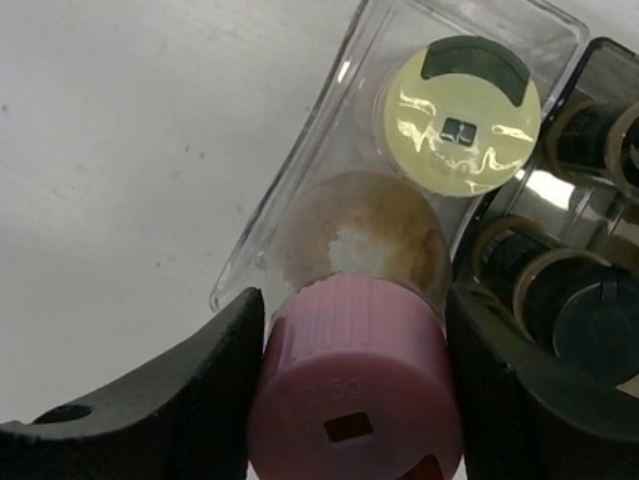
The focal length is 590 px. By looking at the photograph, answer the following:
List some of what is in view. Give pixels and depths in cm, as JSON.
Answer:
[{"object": "yellow-green-capped bottle", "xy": [462, 115], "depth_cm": 16.6}, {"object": "pink-capped bottle", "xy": [354, 407], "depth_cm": 11.5}, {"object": "tray", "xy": [308, 168], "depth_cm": 28.1}]

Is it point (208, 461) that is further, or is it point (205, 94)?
point (205, 94)

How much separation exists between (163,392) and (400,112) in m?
0.112

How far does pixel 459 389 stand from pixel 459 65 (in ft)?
0.306

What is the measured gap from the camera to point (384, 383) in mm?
112

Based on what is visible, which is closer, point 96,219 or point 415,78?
point 415,78

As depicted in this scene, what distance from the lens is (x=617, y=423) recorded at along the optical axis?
0.198 ft

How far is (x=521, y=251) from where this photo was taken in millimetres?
232

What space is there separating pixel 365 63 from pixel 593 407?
22.6 cm

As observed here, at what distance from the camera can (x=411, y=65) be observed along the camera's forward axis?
0.165m

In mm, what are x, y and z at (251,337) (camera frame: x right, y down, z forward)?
(-14, 20, 121)

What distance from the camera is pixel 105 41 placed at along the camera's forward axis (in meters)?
0.274

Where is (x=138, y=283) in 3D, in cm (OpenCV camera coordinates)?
(-8.9, 2.1, 29.8)

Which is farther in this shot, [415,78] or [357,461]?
[415,78]

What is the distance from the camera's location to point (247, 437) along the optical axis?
0.116m

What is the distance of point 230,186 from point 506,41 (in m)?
0.148

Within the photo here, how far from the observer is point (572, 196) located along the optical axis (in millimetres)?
279

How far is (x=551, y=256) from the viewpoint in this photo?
207 mm
